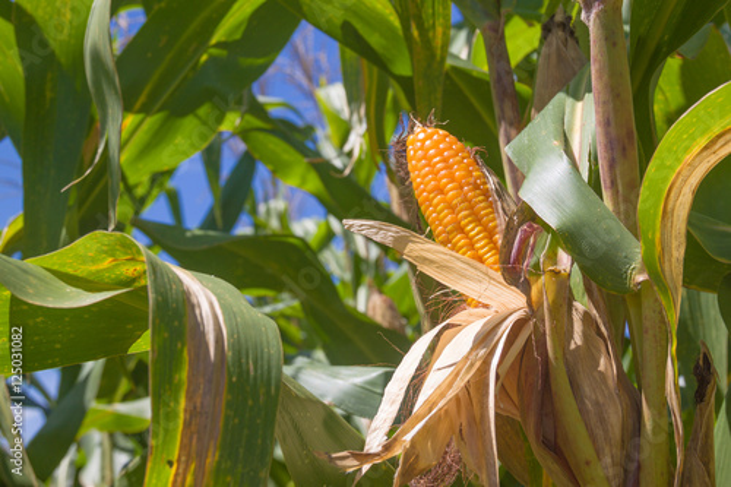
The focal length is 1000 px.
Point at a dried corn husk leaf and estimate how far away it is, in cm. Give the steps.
Location: (452, 402)
Edge pixels: (396, 483), (525, 310)
Size in pixels = √((525 − 396)² + (483 − 310)²) = 216 px
True size ≈ 18.5 cm
Distance = focal length × true size / size in pixels = 1000 × 18.5 / 216 = 85.6 cm
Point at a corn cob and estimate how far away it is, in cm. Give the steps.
Location: (453, 195)
Edge pixels: (417, 125), (493, 269)
Size in pixels = √((493 − 417)² + (269 − 125)²) = 163 px
True size ≈ 15.6 cm
Distance = focal length × true size / size in pixels = 1000 × 15.6 / 163 = 95.7 cm
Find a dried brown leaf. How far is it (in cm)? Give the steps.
Location: (443, 263)
Edge pixels: (345, 220), (524, 304)
Size in pixels = √((524 − 345)² + (304 − 220)²) = 198 px
True size ≈ 18.0 cm
Distance = focal length × true size / size in pixels = 1000 × 18.0 / 198 = 90.9 cm
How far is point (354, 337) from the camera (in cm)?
141.2
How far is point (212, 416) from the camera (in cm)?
74.3
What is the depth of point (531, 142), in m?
0.884
